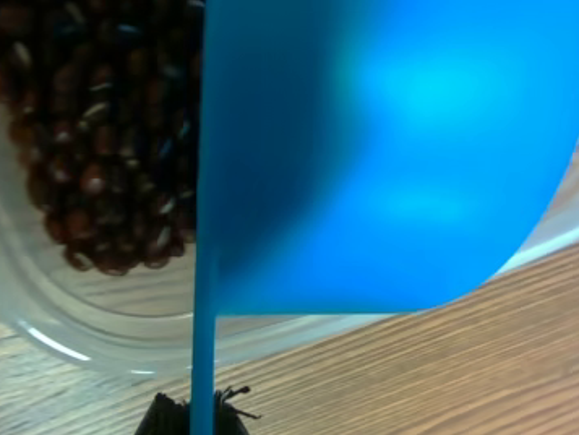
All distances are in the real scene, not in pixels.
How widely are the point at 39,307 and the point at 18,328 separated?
1.1 centimetres

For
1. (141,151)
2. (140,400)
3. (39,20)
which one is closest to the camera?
(39,20)

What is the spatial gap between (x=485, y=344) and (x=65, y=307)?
19.7 cm

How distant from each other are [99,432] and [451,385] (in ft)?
0.557

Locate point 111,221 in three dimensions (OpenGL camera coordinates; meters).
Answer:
(-0.039, -0.001, -0.111)

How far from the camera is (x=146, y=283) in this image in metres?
0.178

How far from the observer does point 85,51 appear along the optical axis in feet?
0.322

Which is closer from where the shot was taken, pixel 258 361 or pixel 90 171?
pixel 90 171

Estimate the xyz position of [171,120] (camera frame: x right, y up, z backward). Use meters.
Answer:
(-0.027, 0.022, -0.116)

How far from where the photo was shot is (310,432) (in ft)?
0.801

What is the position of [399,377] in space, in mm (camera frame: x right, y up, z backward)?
(50, -74, -252)

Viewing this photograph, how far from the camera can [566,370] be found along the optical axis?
303mm

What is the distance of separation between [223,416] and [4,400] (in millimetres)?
133

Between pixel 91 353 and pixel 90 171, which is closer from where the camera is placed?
pixel 90 171

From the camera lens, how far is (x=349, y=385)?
241 mm

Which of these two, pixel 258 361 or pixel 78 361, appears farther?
pixel 258 361

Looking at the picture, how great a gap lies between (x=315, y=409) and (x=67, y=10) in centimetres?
20.0

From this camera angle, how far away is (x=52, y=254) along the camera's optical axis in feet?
0.524

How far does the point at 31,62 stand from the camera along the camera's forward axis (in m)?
0.091

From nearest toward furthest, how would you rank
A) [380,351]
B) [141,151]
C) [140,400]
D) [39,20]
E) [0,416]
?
1. [39,20]
2. [141,151]
3. [0,416]
4. [140,400]
5. [380,351]

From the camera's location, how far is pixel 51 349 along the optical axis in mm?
172

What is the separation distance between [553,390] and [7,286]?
285 millimetres

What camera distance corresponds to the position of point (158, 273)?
178 mm
